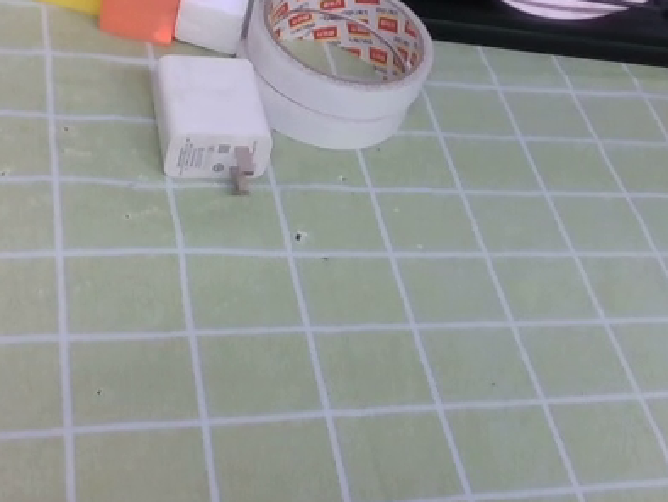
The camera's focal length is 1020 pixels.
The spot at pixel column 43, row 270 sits 404 mm from the camera.
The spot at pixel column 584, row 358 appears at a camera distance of 449 mm.
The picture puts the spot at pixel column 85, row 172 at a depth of 443 mm.
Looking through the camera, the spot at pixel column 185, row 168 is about 451 mm away.
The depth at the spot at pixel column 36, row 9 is 505 mm.
